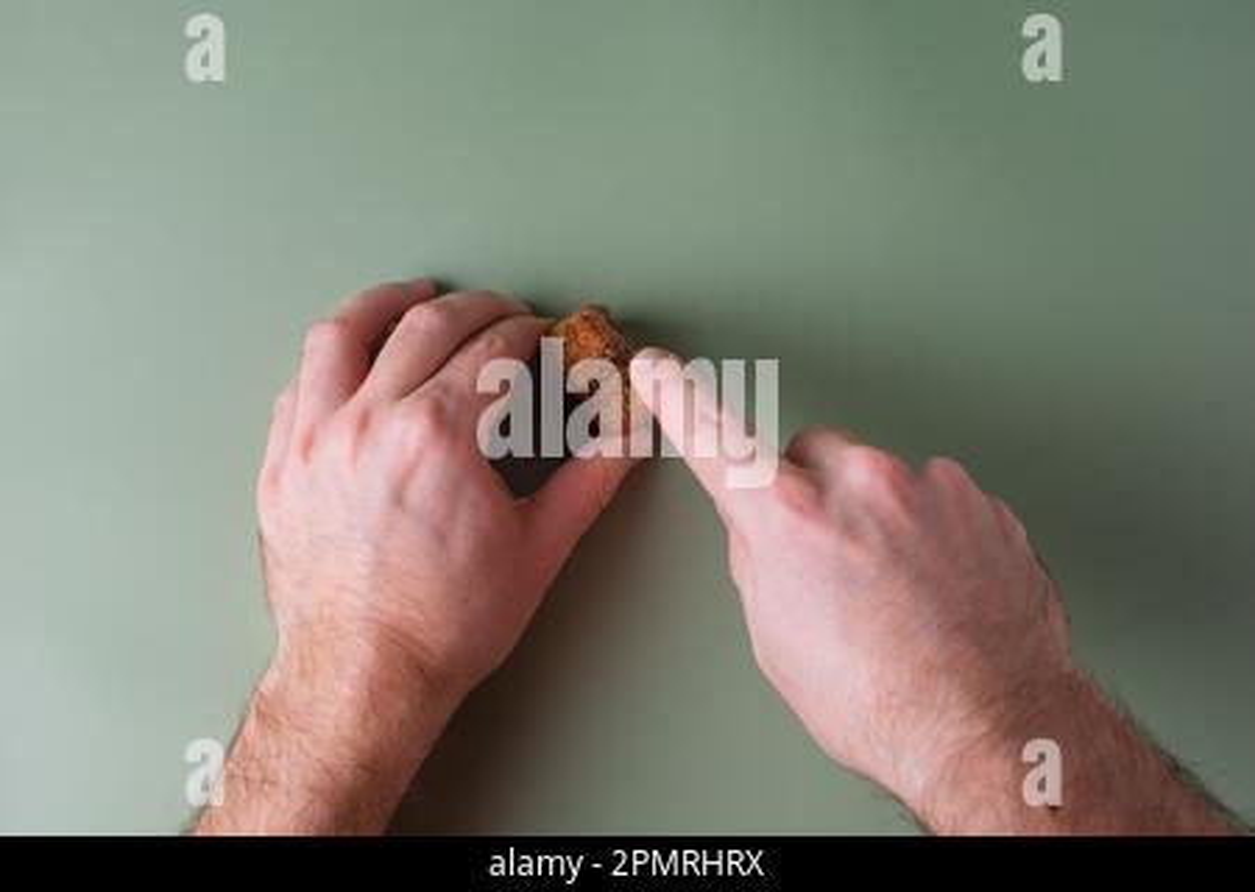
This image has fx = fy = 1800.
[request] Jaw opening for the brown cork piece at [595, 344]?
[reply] about 2.5 centimetres
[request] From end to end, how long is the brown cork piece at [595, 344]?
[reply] about 4.6 centimetres
